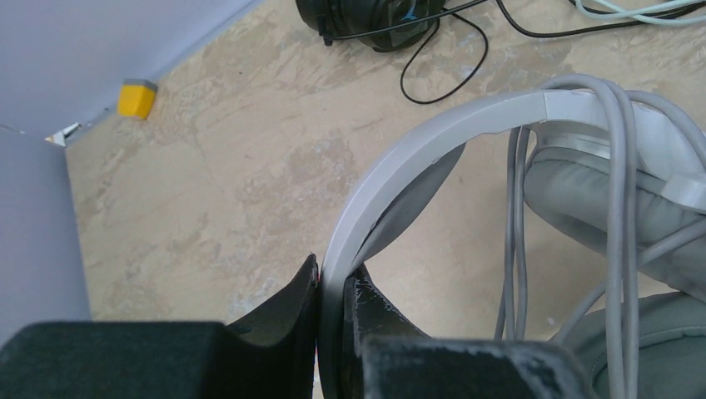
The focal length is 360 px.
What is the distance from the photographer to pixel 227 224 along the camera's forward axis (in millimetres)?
405

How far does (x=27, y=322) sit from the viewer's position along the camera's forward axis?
421 millimetres

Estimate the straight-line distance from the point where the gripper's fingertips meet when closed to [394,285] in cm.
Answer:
19.3

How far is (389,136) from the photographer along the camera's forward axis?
0.360 m

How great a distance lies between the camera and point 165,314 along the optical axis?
16.15 inches

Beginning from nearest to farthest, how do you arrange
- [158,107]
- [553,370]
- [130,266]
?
1. [553,370]
2. [130,266]
3. [158,107]

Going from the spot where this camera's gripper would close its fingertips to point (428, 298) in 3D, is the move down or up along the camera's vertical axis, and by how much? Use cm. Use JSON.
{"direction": "down", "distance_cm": 6.0}

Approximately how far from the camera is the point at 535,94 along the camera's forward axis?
0.114 m

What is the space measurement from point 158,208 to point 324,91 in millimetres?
254

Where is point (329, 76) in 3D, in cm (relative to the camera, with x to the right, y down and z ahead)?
(-3.2, -14.0, 39.7)

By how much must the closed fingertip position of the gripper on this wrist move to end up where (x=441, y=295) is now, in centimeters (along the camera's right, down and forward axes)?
(8.1, 5.6, 16.6)

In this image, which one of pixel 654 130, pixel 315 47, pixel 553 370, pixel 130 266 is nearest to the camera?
pixel 553 370

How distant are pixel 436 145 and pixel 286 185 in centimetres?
29.7

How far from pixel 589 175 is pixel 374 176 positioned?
79 millimetres

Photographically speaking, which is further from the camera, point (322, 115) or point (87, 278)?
point (87, 278)

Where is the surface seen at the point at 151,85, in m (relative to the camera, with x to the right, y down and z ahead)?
(-0.279, -0.159, 0.479)

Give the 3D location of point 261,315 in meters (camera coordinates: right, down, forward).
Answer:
(-0.023, 0.026, 0.084)

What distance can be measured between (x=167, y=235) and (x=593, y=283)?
17.49 inches

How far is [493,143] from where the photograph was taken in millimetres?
324

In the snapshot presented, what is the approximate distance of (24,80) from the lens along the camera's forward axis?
461 millimetres

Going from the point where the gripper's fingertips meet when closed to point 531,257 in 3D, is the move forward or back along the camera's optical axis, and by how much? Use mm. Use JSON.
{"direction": "forward", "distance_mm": 148}

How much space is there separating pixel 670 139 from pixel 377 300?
0.376ft

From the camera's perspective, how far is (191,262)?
0.412 m

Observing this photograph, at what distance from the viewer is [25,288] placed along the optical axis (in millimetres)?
438

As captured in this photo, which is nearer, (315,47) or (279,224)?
(279,224)

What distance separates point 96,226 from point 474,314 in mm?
490
